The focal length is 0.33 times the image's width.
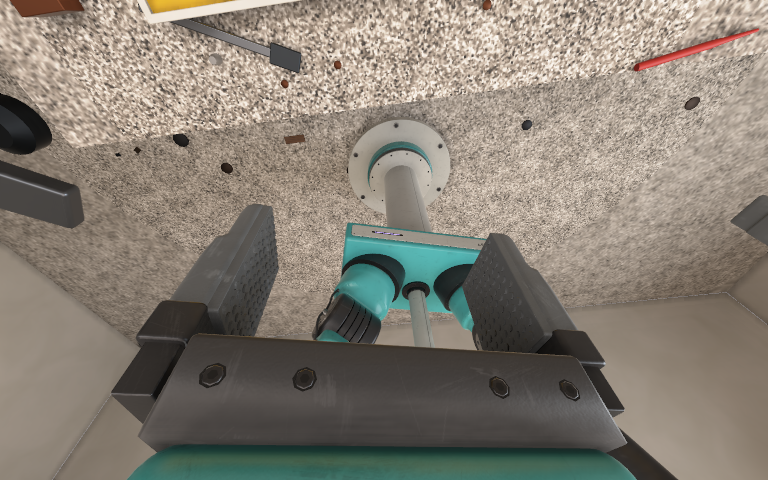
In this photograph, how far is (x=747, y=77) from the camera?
4.161 feet

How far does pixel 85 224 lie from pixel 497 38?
7.626ft

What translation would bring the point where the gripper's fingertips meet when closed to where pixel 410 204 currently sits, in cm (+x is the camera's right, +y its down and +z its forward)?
(10.4, -14.2, 93.2)

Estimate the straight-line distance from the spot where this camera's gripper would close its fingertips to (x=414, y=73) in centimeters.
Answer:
58.7

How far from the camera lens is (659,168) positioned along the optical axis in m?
1.55

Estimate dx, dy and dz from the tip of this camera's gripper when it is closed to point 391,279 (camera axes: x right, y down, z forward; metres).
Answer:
(0.023, 0.104, 0.635)

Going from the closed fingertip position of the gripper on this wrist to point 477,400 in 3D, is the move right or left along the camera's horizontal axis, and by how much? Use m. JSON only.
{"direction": "right", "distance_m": 0.022}

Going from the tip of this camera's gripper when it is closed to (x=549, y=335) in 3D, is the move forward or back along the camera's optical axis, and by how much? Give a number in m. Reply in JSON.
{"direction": "back", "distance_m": 0.045}

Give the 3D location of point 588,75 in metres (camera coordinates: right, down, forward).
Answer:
(0.447, -0.359, 0.603)

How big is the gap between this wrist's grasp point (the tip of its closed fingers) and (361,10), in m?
0.59

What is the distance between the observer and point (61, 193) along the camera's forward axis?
690 millimetres

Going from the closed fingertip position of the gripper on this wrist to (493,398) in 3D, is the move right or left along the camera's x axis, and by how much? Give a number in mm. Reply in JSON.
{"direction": "right", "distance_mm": 26}

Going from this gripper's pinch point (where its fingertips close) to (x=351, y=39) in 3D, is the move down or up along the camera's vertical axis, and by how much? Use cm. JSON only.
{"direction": "up", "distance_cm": 40.4}

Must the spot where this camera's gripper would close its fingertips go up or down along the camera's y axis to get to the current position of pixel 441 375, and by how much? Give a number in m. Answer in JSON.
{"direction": "down", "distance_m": 0.025}

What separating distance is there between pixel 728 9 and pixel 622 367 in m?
2.19

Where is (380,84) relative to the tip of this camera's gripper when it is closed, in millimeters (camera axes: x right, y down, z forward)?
(-6, -344, 470)

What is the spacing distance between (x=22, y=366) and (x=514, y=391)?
9.750 ft

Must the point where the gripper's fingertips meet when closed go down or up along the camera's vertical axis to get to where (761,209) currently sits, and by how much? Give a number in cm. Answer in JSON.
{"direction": "up", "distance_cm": 4.0}

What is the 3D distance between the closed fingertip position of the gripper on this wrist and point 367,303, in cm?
59.5

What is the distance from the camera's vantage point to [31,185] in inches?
26.42
